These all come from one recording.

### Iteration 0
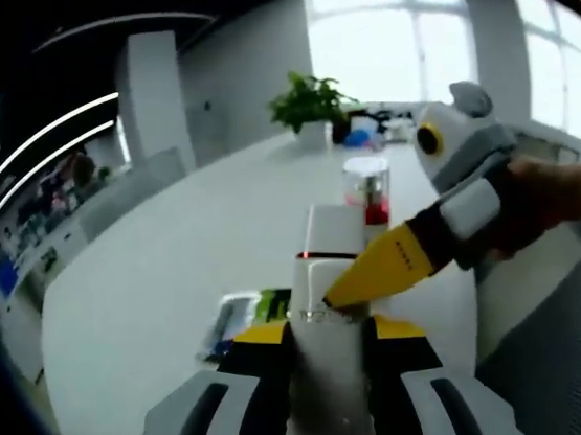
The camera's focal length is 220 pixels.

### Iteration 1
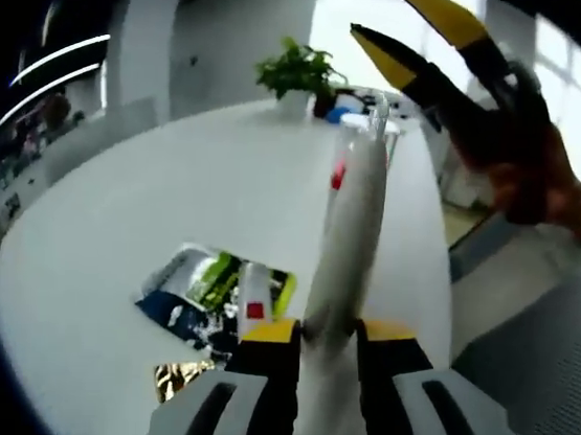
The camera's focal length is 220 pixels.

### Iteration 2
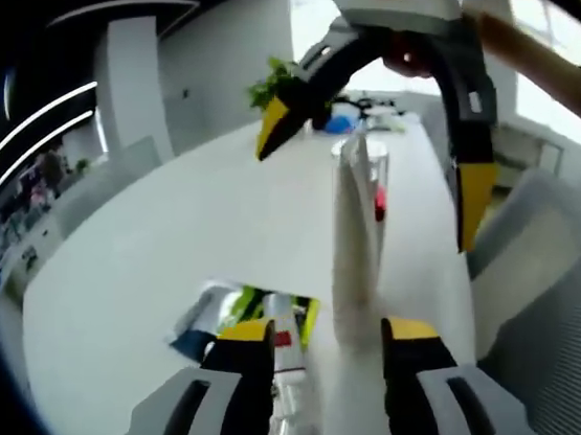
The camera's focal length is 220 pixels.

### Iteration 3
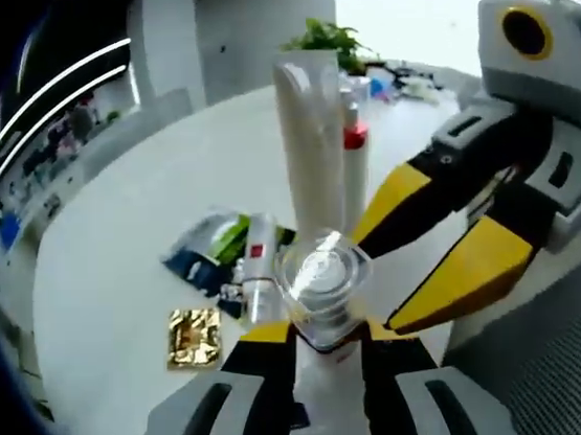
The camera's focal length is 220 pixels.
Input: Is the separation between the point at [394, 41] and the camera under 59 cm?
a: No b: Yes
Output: a
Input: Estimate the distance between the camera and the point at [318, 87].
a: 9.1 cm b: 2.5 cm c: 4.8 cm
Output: a
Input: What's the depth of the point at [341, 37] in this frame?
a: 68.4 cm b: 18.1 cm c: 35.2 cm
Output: a
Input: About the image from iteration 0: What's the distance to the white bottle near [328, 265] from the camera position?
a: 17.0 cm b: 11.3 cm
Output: b
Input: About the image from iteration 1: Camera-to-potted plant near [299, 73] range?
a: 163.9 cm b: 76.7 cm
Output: b
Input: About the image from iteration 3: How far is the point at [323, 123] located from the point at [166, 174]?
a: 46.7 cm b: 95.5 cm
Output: a
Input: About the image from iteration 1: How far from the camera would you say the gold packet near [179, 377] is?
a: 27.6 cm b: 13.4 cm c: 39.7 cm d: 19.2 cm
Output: b
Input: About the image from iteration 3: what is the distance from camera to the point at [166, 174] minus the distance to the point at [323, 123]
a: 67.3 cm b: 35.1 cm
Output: b
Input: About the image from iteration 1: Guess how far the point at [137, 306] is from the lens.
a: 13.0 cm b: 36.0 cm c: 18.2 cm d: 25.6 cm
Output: c
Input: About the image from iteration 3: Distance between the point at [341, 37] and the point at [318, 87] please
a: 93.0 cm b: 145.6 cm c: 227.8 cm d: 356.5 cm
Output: a
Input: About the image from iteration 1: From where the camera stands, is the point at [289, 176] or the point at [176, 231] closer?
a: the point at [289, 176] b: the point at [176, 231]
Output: b
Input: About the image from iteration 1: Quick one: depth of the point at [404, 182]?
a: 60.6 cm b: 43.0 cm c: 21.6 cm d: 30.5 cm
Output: b
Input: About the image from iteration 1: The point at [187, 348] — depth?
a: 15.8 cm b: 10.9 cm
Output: a
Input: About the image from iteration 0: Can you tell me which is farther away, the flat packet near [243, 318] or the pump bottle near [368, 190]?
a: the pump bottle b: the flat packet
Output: b
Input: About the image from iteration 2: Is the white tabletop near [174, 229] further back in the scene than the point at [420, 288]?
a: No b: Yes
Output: b
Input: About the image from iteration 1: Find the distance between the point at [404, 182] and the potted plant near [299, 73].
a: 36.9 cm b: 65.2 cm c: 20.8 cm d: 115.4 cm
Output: b
